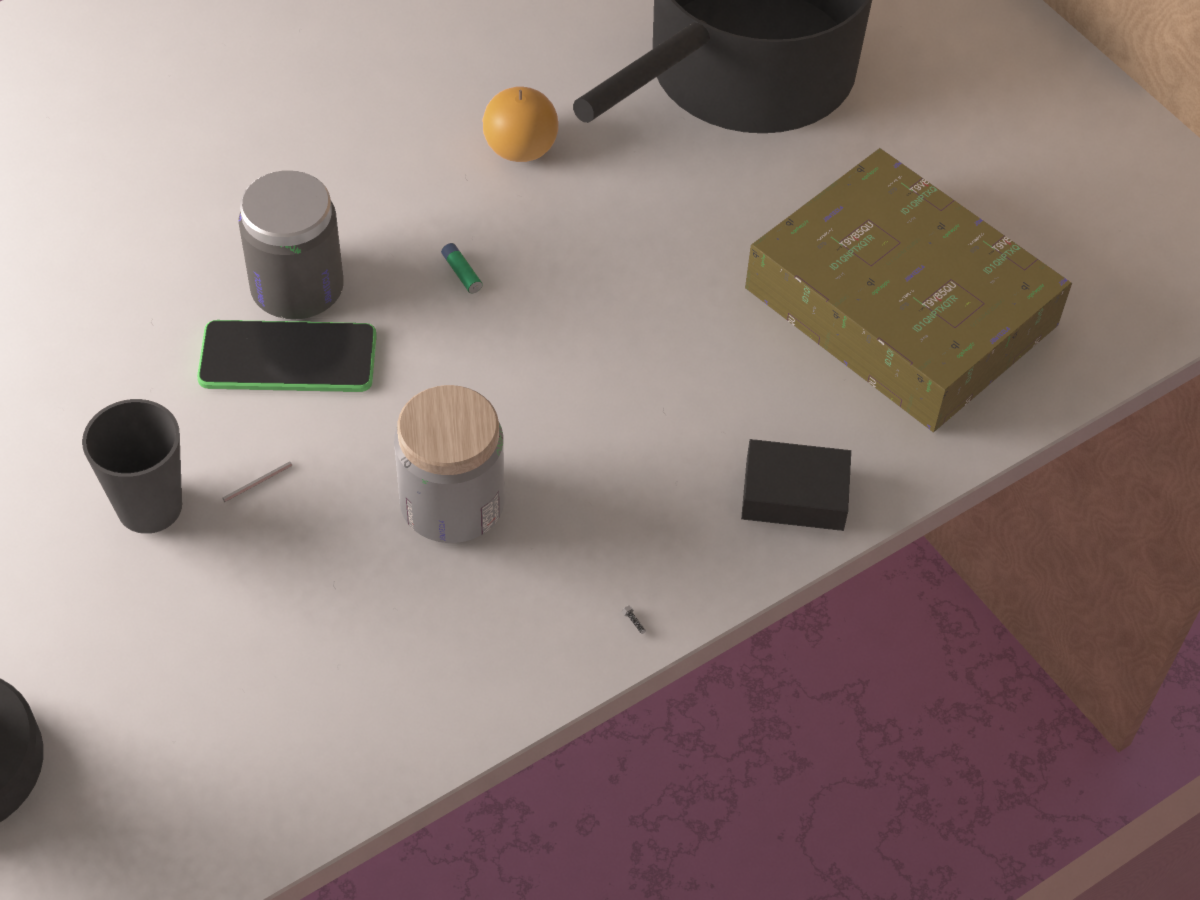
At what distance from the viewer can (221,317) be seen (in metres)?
1.72

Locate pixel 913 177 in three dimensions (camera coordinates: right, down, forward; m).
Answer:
(0.271, -0.235, 1.755)

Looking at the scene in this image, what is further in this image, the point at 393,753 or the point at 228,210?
the point at 228,210

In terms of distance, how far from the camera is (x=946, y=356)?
5.382 ft

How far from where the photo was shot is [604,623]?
1.55 m

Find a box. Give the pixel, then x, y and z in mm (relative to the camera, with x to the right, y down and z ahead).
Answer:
(796, 485), at (155, 28, 1597)

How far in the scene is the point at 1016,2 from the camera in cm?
197.5

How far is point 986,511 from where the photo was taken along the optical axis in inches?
99.08

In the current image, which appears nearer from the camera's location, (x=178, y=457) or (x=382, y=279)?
(x=178, y=457)

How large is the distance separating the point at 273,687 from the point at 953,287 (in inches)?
25.33

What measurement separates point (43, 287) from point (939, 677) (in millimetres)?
1299

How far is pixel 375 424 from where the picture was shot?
1.66m

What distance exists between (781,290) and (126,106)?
0.63m

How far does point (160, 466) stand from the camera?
1513 millimetres

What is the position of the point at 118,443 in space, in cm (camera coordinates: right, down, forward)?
(-37.2, -0.5, 157.0)

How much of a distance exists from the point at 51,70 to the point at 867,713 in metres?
1.26

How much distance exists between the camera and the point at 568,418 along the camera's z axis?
166.5cm

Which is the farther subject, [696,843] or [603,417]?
[696,843]
